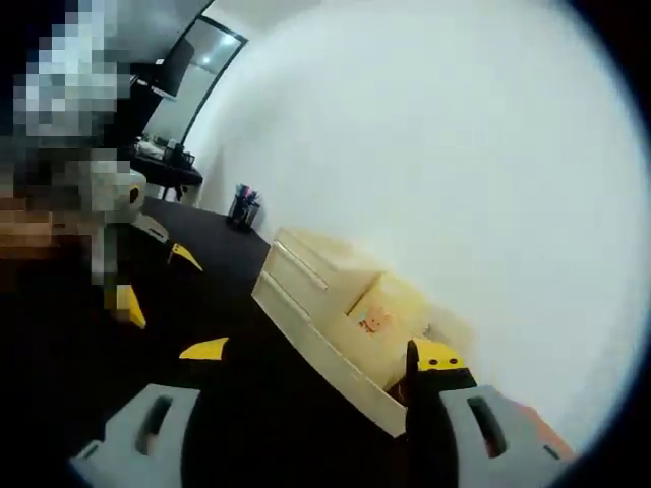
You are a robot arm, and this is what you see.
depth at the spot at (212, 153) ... 115.0 cm
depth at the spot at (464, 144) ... 35.7 cm
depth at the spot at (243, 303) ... 34.7 cm
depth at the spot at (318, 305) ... 28.9 cm
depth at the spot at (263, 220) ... 71.5 cm
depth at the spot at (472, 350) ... 30.9 cm
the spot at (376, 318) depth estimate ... 34.5 cm
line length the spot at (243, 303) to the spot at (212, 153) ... 119.5 cm
